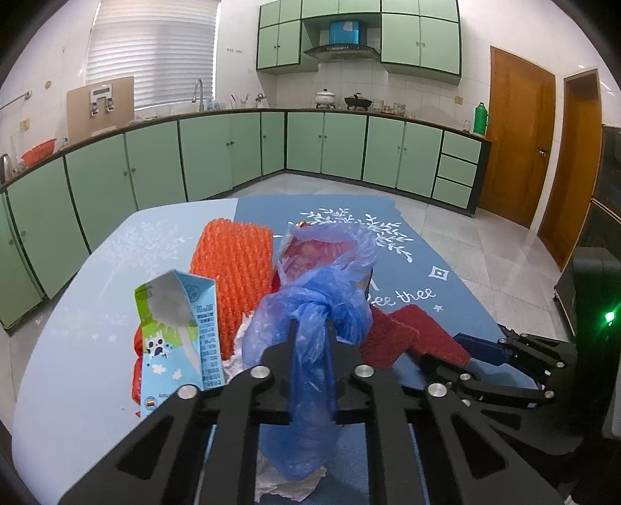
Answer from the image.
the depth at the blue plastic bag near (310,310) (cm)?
11.3 cm
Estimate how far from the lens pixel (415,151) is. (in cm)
183.2 cm
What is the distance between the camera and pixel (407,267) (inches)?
11.3 in
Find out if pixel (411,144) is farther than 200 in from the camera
No
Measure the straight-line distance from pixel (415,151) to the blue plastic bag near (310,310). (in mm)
2221 mm
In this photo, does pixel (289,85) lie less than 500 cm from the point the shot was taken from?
Yes
